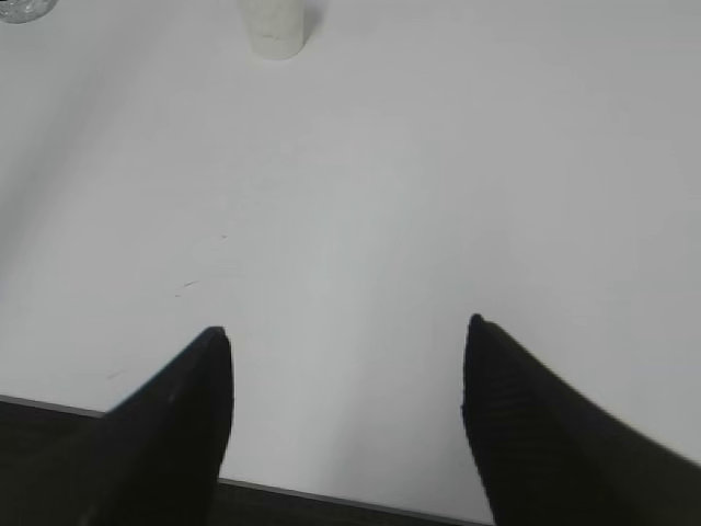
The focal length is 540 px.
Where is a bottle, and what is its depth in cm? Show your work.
Location: (274, 21)
Opposite edges: (248, 30), (302, 30)
Apparent span = 302 - 248 = 54 px
Real span ~ 5.3 cm
Distance from the camera = focal length * real span / apparent span = 540 * 5.3 / 54 = 53.0 cm
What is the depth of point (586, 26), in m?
0.56
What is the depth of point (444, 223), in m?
0.42
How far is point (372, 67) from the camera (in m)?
0.53
